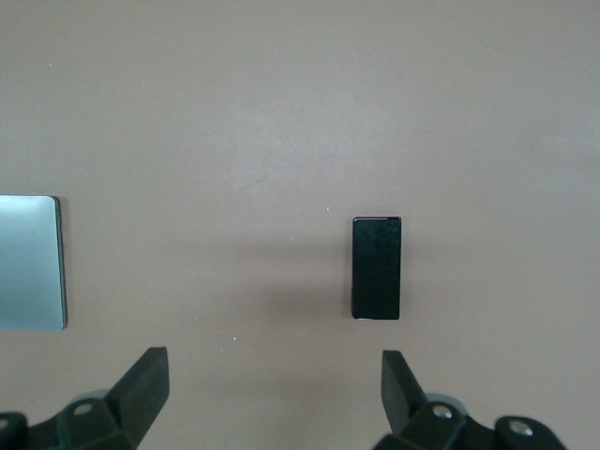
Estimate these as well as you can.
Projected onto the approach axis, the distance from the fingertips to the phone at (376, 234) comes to 381 mm.
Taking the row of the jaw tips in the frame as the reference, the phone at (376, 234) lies above it.
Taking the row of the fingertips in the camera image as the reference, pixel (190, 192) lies above it.
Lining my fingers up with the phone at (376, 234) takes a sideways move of 125 mm to the right.
